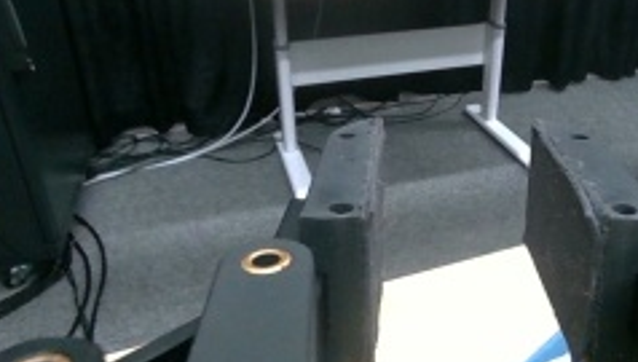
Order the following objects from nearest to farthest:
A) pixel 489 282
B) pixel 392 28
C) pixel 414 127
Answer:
pixel 489 282 → pixel 392 28 → pixel 414 127

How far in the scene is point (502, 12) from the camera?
5.988 feet

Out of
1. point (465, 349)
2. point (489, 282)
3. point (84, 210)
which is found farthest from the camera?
point (84, 210)

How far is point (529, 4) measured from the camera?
207.1 centimetres

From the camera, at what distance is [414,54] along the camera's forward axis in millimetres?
1899

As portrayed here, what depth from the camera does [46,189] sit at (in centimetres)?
143.8

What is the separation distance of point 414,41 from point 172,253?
0.984m

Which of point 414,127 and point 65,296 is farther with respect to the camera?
point 414,127

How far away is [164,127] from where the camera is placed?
2085 mm

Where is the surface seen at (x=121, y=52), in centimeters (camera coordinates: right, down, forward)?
(-61.8, -41.4, 193.1)

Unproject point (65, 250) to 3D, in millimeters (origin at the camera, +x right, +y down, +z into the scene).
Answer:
(-613, 167, 1548)

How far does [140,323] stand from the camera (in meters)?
1.381

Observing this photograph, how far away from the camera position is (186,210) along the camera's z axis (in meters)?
1.737

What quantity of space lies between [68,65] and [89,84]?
13.7 centimetres

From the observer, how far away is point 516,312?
479 millimetres

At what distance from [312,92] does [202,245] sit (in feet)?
2.549

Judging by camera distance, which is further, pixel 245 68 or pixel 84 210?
pixel 245 68

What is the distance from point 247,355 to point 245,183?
5.871ft

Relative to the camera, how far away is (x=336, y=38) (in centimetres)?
182.4

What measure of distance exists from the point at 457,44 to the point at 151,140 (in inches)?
42.87

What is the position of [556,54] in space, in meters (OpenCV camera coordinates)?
(0.969, -0.514, 2.244)

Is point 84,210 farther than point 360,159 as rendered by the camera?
Yes

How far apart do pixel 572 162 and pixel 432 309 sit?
423 mm
